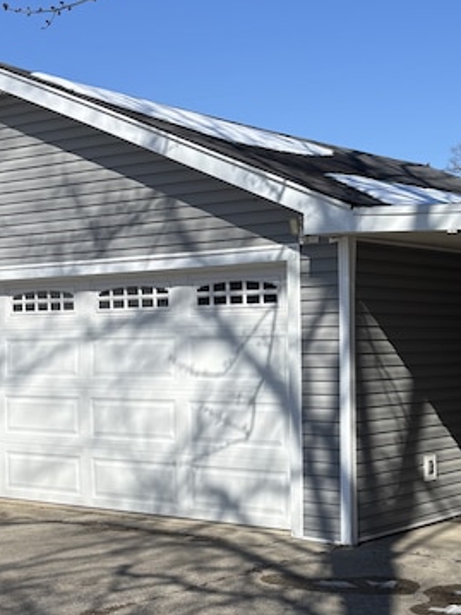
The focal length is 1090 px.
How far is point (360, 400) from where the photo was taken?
8.05 meters

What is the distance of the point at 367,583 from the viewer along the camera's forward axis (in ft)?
22.6

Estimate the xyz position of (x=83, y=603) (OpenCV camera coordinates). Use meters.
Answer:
(-0.87, 1.76, 6.53)

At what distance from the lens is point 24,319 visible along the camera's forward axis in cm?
1062

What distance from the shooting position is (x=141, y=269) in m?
9.41

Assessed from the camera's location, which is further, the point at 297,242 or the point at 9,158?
the point at 9,158

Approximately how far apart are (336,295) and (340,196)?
0.73 meters

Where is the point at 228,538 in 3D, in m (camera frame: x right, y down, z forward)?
(-0.01, 1.78, 8.37)

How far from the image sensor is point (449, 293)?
9.26 meters

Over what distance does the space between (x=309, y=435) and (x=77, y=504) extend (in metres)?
2.92

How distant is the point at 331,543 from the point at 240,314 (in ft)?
6.54

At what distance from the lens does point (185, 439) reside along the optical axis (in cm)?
922

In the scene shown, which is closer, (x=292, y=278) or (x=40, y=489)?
(x=292, y=278)

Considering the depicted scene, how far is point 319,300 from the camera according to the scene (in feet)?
26.7

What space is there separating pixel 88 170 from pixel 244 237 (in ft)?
6.40

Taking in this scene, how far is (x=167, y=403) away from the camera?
9332 mm

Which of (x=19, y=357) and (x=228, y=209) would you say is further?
(x=19, y=357)

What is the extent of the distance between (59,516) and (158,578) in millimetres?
2779

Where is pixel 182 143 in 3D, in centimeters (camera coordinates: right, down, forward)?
(-37, -129, 868)

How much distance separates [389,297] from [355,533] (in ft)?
6.05

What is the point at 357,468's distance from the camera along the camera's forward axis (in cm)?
802
